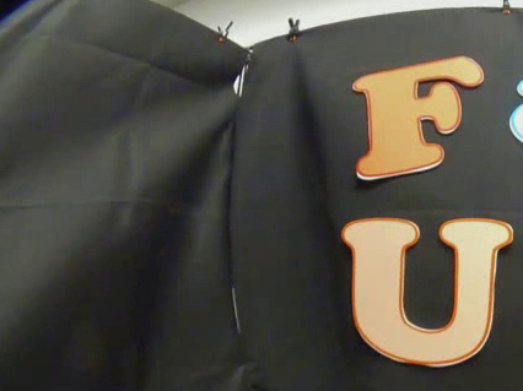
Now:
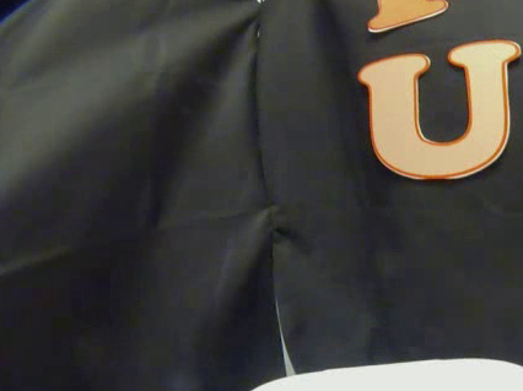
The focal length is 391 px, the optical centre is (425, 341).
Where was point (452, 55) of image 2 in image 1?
[443, 231]
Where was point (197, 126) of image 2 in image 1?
[173, 274]
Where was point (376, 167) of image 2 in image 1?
[356, 340]
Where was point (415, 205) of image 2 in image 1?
[394, 380]
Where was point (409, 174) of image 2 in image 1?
[390, 355]
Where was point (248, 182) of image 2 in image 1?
[223, 333]
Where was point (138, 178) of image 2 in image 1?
[119, 339]
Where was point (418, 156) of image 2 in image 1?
[400, 339]
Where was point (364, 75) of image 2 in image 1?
[348, 233]
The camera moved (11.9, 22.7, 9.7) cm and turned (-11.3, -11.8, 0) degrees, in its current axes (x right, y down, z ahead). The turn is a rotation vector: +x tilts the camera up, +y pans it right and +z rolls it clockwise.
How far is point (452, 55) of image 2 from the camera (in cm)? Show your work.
Match in image 1: (443, 231)
Lens distortion: too large to triangulate
Depth ≈ 52.6 cm
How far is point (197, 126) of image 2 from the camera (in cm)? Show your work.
Match in image 1: (173, 274)
Lens distortion: too large to triangulate
Depth ≈ 60.1 cm
